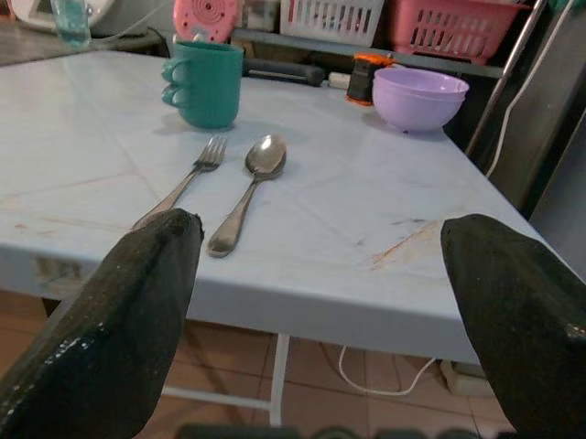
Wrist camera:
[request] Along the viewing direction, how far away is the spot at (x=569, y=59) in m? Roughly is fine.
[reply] 0.67 m
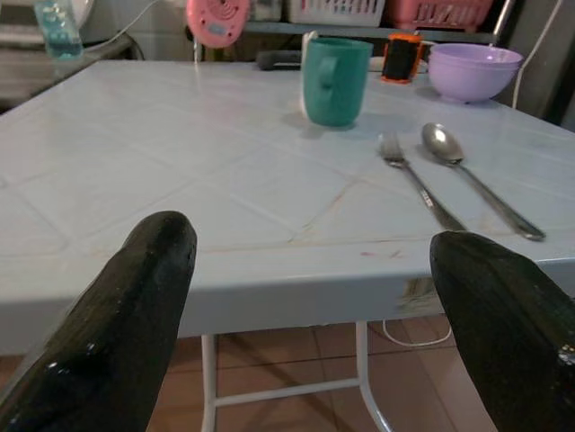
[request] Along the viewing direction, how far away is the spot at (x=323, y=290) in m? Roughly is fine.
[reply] 0.21 m
